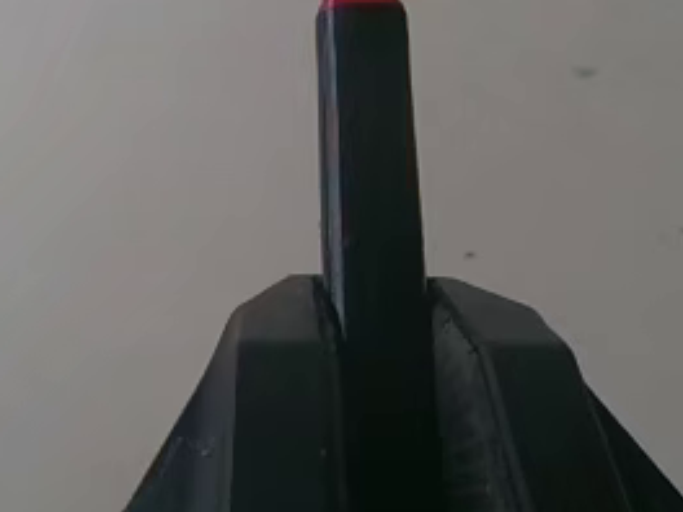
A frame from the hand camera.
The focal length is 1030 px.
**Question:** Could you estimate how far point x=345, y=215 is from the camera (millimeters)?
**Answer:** 91 millimeters

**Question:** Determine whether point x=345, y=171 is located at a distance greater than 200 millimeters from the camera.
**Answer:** no

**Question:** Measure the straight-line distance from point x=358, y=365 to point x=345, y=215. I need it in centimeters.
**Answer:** 1.5 centimeters

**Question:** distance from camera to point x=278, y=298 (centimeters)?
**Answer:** 8.8 centimeters

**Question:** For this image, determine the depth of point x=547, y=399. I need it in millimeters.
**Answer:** 72 millimeters

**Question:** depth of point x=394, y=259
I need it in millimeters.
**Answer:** 89 millimeters

